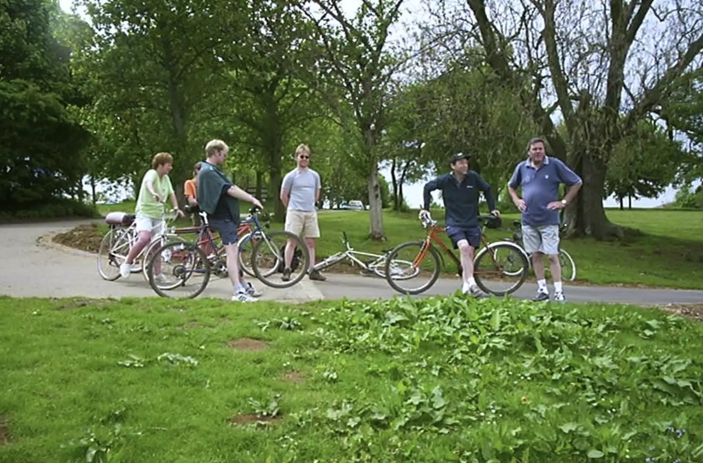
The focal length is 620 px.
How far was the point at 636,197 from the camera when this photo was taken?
7869 centimetres

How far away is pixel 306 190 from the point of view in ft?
29.7

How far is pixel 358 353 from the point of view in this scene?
197 inches

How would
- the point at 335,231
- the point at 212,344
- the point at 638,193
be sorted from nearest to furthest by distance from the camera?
the point at 212,344
the point at 335,231
the point at 638,193

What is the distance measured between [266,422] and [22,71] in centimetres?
2707

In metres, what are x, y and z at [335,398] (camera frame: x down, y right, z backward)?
(1.06, -0.10, -3.94)

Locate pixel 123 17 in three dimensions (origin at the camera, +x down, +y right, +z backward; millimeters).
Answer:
(-6656, -7115, -19375)

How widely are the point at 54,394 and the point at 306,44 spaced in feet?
52.0

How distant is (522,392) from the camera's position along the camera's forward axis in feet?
13.5

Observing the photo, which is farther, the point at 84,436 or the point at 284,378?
the point at 284,378

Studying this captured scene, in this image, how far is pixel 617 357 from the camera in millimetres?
4875

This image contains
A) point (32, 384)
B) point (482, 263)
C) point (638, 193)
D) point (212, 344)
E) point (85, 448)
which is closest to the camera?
point (85, 448)

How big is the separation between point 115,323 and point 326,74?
14.2m

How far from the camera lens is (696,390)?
4207 millimetres

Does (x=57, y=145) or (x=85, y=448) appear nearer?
(x=85, y=448)

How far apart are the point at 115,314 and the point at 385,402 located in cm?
343

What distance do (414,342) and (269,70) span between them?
19.4 metres

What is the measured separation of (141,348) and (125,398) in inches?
43.4

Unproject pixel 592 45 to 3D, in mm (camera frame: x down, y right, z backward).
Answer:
(-5004, 6476, -16734)

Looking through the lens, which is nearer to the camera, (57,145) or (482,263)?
(482,263)

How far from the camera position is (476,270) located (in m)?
8.33

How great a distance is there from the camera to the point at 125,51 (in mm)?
19109

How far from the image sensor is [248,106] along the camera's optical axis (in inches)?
1013
